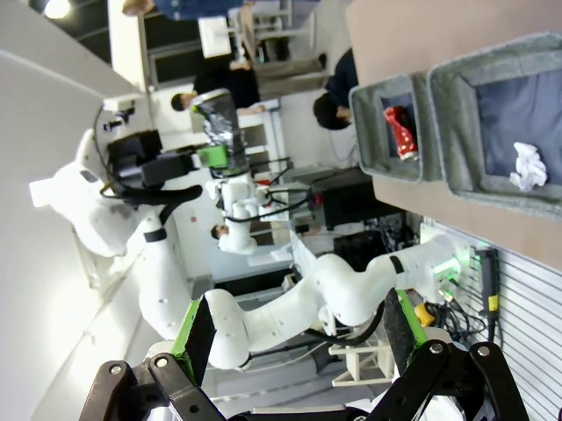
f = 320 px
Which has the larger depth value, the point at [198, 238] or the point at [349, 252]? the point at [198, 238]
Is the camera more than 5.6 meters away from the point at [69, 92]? nope
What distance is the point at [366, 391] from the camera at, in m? 3.48 meters
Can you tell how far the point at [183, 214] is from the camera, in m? 5.81 meters
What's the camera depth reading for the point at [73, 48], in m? 2.67 meters
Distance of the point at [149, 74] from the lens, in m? 5.22 meters
